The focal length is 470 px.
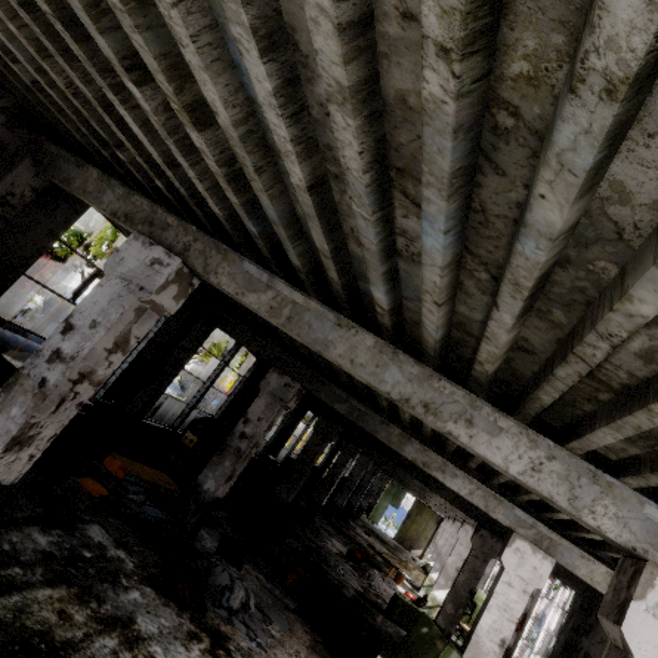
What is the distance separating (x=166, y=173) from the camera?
4.98 m

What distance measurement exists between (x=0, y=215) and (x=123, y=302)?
117 inches

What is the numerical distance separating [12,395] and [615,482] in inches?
230

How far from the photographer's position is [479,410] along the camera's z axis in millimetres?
4341

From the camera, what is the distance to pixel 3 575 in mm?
5972

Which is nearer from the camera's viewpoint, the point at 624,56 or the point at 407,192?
the point at 624,56

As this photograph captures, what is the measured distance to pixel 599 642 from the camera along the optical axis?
40.1ft

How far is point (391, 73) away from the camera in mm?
1965

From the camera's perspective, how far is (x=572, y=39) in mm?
1363

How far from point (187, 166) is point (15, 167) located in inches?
149

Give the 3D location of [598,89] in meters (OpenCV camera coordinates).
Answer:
(0.80, -0.71, 1.29)

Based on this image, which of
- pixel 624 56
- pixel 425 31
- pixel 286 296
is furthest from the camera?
pixel 286 296

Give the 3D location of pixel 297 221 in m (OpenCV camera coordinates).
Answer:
(-0.27, -1.00, 4.21)

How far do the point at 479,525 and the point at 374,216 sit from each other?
14249 mm

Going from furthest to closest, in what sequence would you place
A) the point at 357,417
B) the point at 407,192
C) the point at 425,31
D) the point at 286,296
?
the point at 357,417 → the point at 286,296 → the point at 407,192 → the point at 425,31

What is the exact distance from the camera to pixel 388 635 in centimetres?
1450

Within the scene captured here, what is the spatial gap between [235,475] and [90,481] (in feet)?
10.8

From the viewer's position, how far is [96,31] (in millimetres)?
3029

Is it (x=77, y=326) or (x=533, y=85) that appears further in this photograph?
(x=77, y=326)

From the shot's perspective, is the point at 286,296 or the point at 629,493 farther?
the point at 286,296

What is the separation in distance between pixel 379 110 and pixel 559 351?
2039mm

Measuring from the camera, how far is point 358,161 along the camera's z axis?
244 cm

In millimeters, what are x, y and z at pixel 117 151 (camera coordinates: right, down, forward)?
(-2459, -2104, 5455)
